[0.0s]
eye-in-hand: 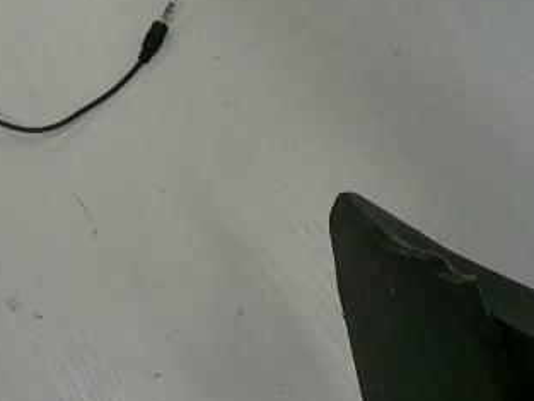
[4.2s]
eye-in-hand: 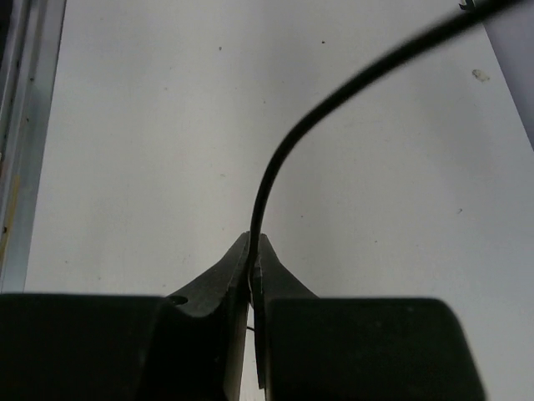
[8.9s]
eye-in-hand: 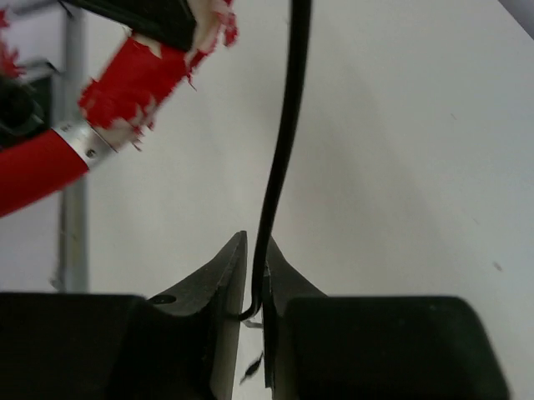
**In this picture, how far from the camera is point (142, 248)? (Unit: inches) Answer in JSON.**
{"estimate_in": 17.4}

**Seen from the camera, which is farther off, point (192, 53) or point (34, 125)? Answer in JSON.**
{"estimate": "point (34, 125)"}

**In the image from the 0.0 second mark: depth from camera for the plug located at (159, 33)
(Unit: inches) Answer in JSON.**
{"estimate_in": 12.1}

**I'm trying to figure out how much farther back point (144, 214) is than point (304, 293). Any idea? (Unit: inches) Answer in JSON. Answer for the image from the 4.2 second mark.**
{"estimate_in": 10.9}

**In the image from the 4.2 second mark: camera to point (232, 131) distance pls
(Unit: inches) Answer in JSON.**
{"estimate_in": 16.3}

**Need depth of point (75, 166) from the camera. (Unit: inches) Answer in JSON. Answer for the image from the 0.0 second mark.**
{"estimate_in": 11.9}

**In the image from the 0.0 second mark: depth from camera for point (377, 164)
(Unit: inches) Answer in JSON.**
{"estimate_in": 11.7}

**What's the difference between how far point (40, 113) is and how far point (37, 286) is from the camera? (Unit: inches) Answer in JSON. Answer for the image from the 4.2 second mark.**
{"estimate_in": 2.0}

